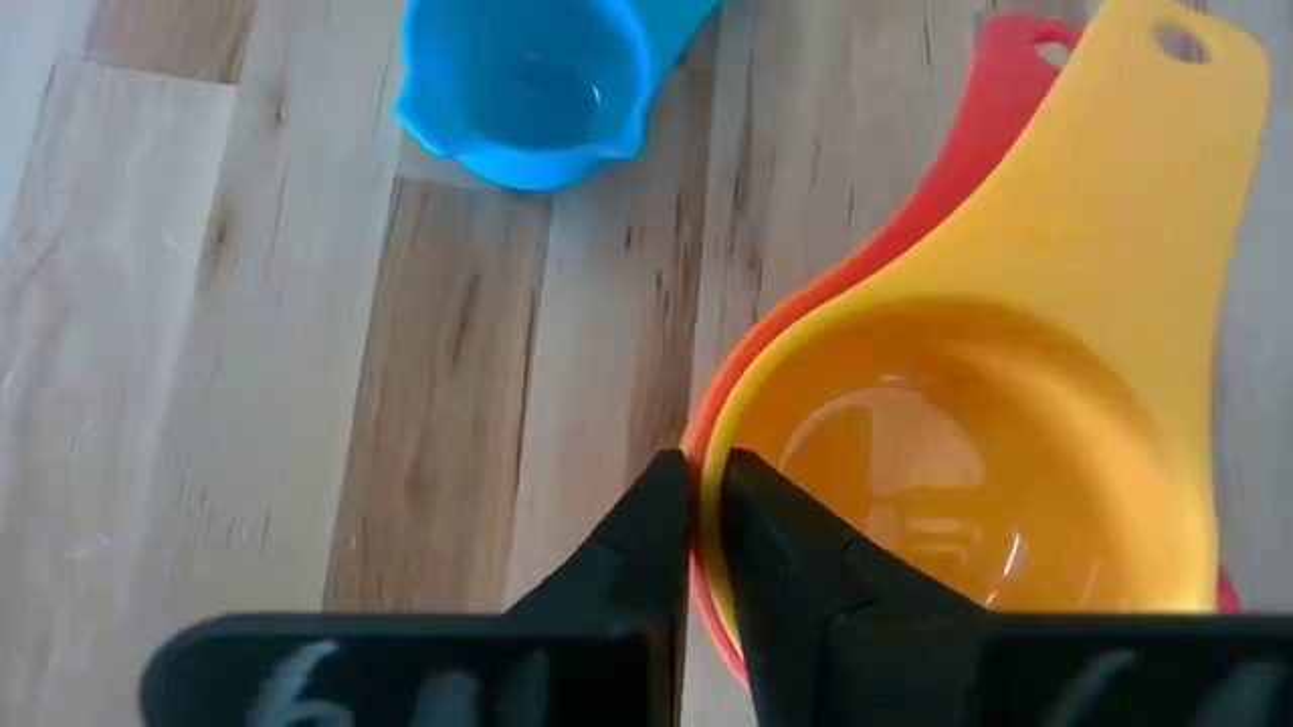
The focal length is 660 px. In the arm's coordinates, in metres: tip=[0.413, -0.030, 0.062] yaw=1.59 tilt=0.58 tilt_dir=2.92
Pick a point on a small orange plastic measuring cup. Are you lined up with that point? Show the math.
Small orange plastic measuring cup: pixel (976, 400)
Going straight down, the gripper lands at: (648, 493)
Offset right in the image ≈ 0.052 m
Offset up in the image ≈ 0.015 m
Image right, in the arm's axes = (cos(yaw), sin(yaw)) = (cos(1.59), sin(1.59)) = (-0.019, 1.000)
Image up, in the arm's axes = (-sin(yaw), cos(yaw)) = (-1.000, -0.019)
Move = offset right · image right + offset up · image up = 0.052 · (-0.019, 1.000) + 0.015 · (-1.000, -0.019) = (-0.016, 0.052) m
Goal = tip + move = (0.413, -0.030) + (-0.016, 0.052) = (0.397, 0.022) m
Length of the move = √((-0.016)² + 0.052²) = 0.054 m
Lined up (within 0.02 m)? 0.054 ≥ 0.02, so no
